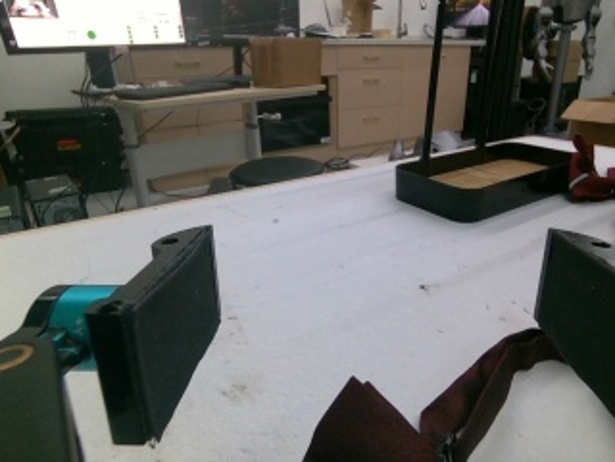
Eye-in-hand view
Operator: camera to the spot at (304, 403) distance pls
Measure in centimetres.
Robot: 17.7
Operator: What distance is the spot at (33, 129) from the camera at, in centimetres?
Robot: 224.5
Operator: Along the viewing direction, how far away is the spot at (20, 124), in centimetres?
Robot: 221.7
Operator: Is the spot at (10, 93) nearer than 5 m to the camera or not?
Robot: yes
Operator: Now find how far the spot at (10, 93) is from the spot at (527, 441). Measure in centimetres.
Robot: 314.1
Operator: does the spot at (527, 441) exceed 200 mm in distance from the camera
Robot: no
